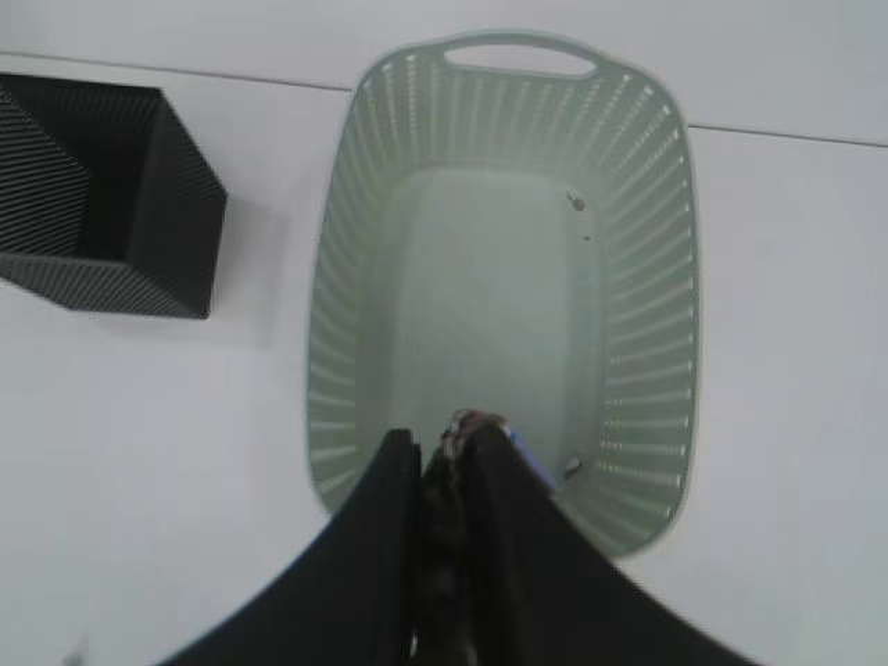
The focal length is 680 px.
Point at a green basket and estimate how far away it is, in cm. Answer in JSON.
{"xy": [507, 271], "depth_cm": 36.9}
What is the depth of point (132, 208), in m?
0.363
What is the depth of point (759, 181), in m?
0.390
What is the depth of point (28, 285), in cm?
29.9
